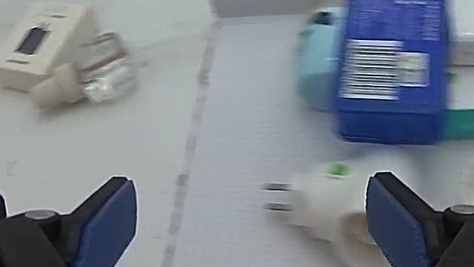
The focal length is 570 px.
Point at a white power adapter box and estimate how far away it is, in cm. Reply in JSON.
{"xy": [51, 31], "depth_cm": 40.5}
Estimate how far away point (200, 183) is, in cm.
32.1
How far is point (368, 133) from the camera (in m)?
0.269
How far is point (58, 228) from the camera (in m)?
0.097
